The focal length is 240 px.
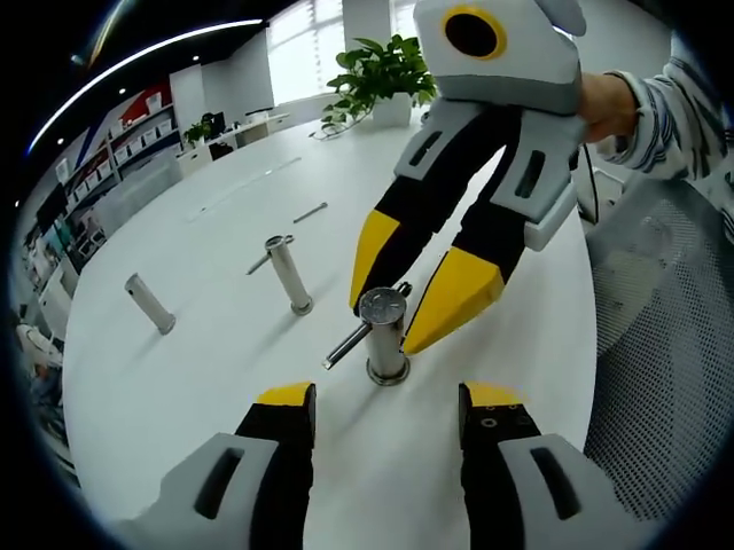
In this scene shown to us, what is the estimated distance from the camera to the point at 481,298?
82mm

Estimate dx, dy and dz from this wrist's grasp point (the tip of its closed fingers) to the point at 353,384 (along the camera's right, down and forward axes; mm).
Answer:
(-21, 5, 21)

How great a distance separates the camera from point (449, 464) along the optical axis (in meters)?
0.098

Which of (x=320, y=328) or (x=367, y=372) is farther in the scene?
(x=320, y=328)

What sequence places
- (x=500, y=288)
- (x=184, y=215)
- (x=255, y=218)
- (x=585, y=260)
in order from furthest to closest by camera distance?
1. (x=184, y=215)
2. (x=255, y=218)
3. (x=585, y=260)
4. (x=500, y=288)

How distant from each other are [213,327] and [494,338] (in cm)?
22.3

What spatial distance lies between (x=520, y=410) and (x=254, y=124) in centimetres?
339.1

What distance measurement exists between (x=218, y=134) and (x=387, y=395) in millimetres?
3594

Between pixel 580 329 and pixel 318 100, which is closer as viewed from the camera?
pixel 580 329

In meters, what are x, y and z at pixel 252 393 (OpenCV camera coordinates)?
(-0.086, 0.075, 0.131)

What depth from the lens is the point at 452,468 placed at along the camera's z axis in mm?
97

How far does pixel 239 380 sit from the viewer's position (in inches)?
5.37

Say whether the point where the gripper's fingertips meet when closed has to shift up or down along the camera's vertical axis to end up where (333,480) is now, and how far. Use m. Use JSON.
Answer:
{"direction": "down", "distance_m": 0.048}

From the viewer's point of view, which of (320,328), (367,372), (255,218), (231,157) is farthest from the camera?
(231,157)

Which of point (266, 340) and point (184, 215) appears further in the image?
point (184, 215)

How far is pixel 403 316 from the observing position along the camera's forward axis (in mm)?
98

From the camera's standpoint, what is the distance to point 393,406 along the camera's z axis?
126 mm

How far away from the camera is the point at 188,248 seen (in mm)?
265

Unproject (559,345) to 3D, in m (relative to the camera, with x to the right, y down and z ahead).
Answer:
(0.130, 0.048, 0.140)

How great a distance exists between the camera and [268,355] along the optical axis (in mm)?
152

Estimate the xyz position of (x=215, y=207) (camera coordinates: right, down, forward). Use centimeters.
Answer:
(-30.6, -13.2, 35.0)

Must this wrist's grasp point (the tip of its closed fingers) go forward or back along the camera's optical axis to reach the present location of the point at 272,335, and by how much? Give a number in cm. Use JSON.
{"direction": "forward", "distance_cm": 4.8}

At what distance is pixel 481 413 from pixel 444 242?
6.94 inches

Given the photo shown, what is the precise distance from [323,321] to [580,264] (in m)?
0.262

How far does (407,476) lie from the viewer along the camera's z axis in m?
0.096

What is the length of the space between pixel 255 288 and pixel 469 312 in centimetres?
18.7

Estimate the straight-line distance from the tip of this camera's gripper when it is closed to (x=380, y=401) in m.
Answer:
0.019
